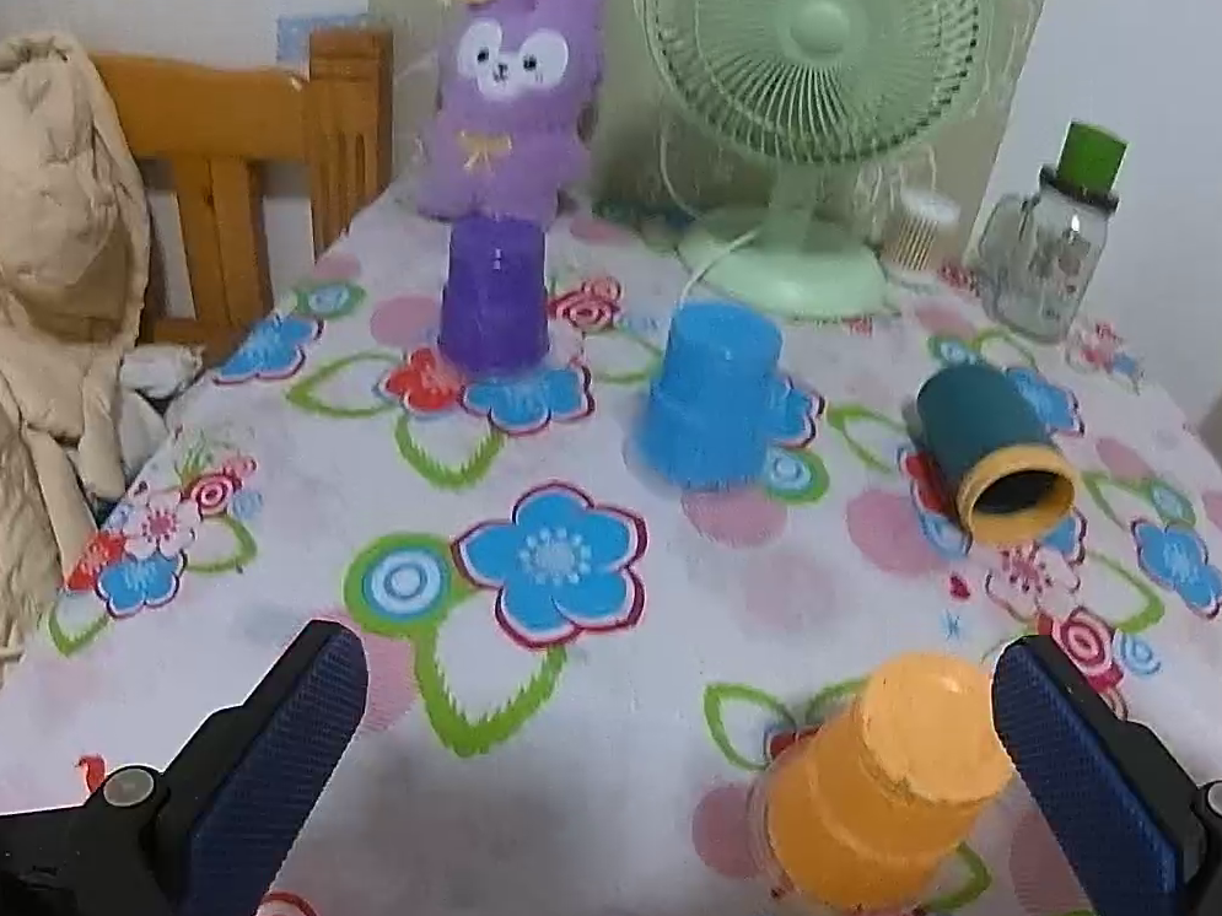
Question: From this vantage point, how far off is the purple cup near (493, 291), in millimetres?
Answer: 397 mm or so.

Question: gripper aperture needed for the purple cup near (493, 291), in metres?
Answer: 0.058 m wide.

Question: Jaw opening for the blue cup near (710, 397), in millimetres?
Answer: Around 59 mm across.

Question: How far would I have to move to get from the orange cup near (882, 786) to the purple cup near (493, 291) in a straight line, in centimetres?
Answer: Roughly 31.3 cm in a straight line.

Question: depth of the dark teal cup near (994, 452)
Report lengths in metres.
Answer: Depth: 0.363 m.

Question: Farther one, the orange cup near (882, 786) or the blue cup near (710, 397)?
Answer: The blue cup, I'd say.

